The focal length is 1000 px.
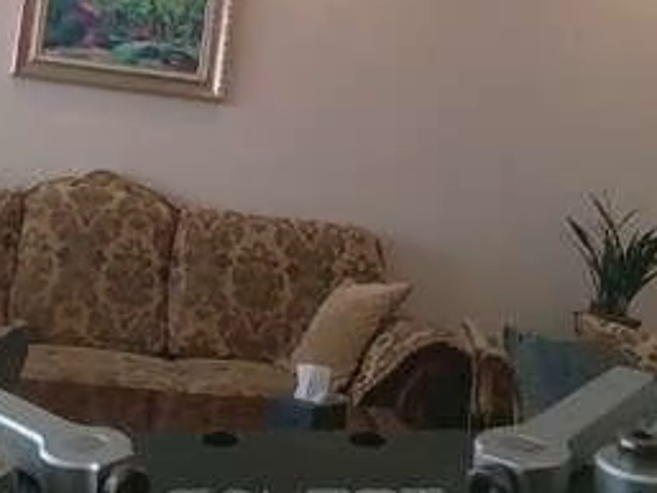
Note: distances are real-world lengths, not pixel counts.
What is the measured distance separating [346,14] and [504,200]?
971 millimetres

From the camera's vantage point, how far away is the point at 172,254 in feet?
11.533

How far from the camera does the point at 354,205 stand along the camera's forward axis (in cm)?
393.6

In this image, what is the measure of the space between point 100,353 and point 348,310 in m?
0.813

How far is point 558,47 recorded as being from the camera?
4112 mm

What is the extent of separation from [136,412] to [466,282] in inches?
79.95

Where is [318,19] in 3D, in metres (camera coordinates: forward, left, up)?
(3.868, 0.040, 0.892)

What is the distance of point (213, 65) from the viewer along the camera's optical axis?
3768mm

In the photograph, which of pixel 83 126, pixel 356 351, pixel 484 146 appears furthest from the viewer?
pixel 484 146

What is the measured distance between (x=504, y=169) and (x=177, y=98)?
1.332m

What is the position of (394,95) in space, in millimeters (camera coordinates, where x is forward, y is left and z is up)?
(3955, -257, 598)

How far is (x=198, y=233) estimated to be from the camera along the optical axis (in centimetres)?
352.1

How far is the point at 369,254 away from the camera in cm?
365.0

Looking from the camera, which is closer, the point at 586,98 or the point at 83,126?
the point at 83,126

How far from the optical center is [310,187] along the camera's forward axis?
3.893 meters

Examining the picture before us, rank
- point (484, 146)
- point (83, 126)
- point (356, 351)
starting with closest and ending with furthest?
point (356, 351) → point (83, 126) → point (484, 146)

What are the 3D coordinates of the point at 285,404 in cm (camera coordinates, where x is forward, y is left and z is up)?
(215.4, 9.6, -32.6)

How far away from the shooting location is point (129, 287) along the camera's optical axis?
3439 millimetres

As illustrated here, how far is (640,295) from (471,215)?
2.516 ft

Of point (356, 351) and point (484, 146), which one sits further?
point (484, 146)

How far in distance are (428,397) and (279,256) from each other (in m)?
0.780

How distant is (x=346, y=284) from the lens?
11.814ft

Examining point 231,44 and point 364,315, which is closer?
point 364,315
